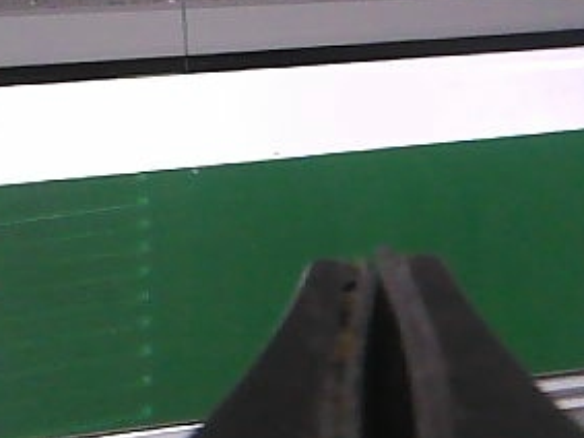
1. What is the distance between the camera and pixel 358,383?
91mm
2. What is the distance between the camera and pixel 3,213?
482mm
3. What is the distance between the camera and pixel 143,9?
652mm
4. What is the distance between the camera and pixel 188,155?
616mm
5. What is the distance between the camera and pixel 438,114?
643mm
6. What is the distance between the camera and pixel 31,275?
454mm
